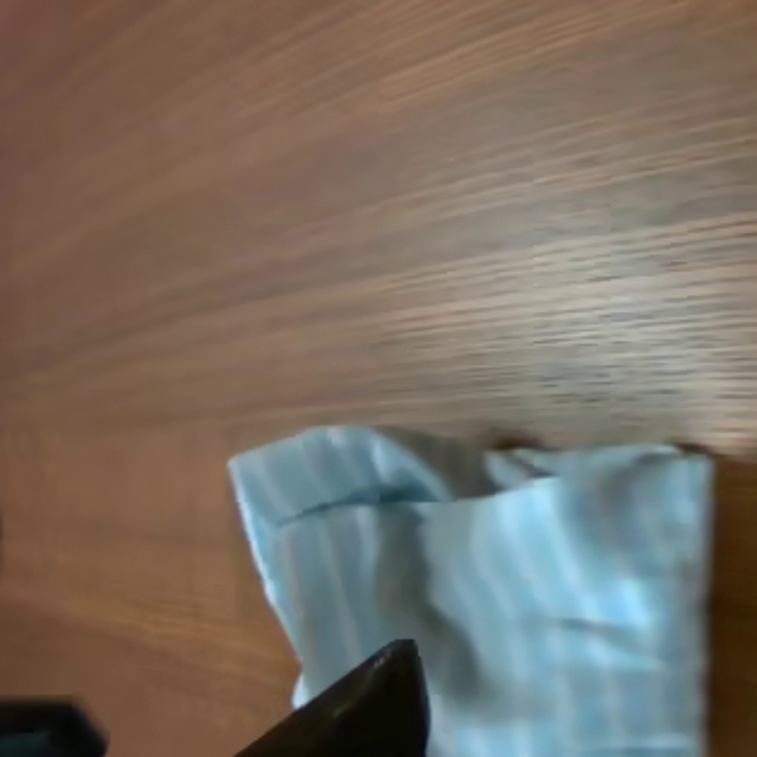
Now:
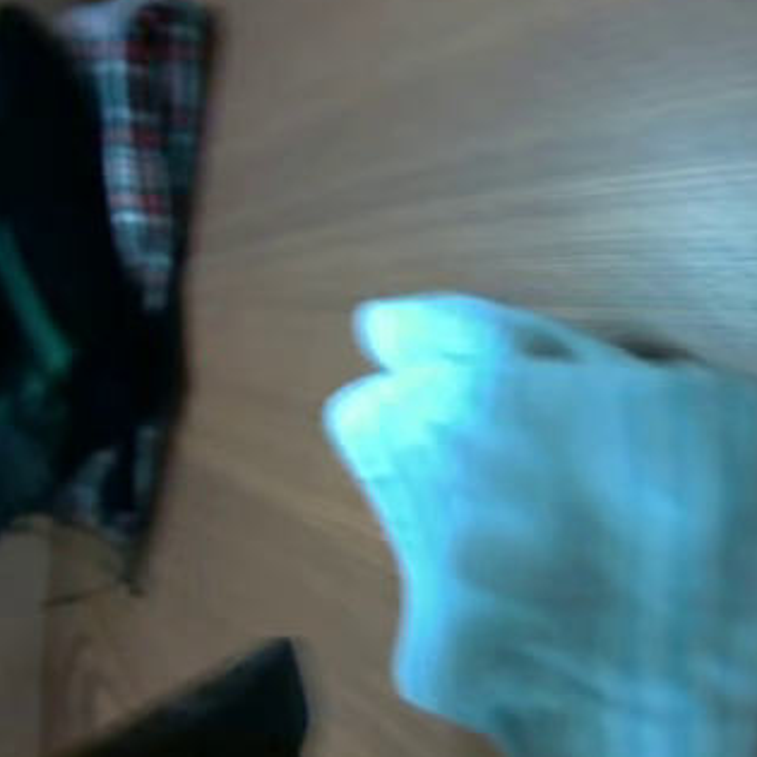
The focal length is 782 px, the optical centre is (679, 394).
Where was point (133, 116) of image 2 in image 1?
out of view
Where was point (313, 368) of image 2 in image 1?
[131, 488]
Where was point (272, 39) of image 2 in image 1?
[35, 157]
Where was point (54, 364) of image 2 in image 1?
out of view
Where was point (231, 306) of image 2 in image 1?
[30, 435]
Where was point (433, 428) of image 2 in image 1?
moved
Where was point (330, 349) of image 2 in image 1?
[146, 466]
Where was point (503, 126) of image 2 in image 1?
[290, 234]
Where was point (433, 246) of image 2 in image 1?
[239, 353]
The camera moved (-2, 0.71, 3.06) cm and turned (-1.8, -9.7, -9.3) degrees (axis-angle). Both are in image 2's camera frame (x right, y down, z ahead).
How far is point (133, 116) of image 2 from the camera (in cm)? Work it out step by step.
Match in image 1: out of view, so can't triangulate
Depth by eye ≈ 46.7 cm
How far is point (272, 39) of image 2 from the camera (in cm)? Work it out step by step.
Match in image 1: (35, 157)
Lens distortion: too large to triangulate
Depth by eye ≈ 42.3 cm
